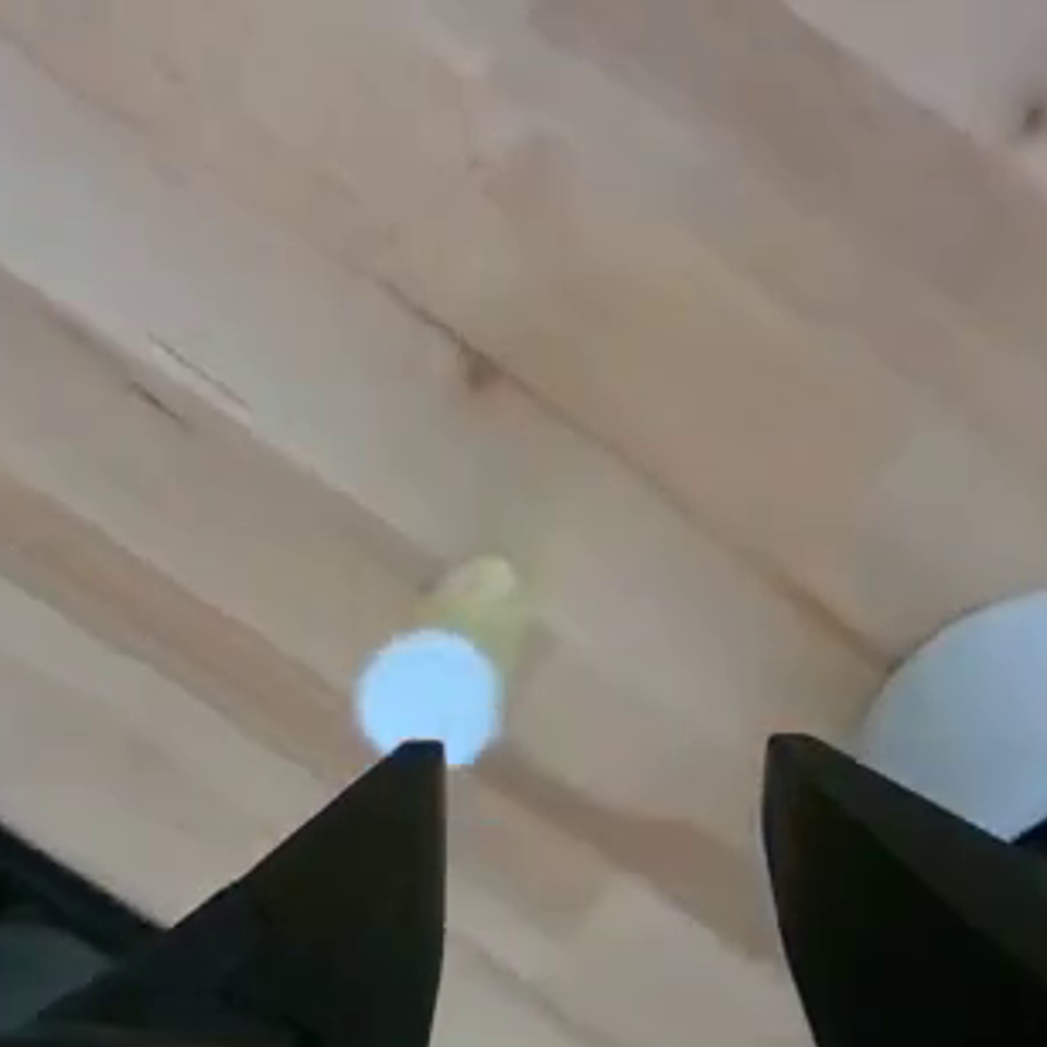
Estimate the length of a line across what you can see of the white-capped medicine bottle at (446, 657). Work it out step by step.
Actual size ≈ 2.2 cm
Opposite edges: (411, 625), (502, 708)
Size in pixels = √((502 - 411)² + (708 - 625)²) = 123 px
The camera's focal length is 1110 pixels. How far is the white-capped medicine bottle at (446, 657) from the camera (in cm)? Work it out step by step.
Depth = focal length · actual size / size in pixels = 1110 · 2.2 / 123 = 19.9 cm
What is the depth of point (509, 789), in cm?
27.8
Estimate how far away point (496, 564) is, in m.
0.256
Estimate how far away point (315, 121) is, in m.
0.229
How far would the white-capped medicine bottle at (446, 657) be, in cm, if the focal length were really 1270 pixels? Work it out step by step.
Depth = focal length · actual size / size in pixels = 1270 · 2.2 / 123 = 22.7 cm
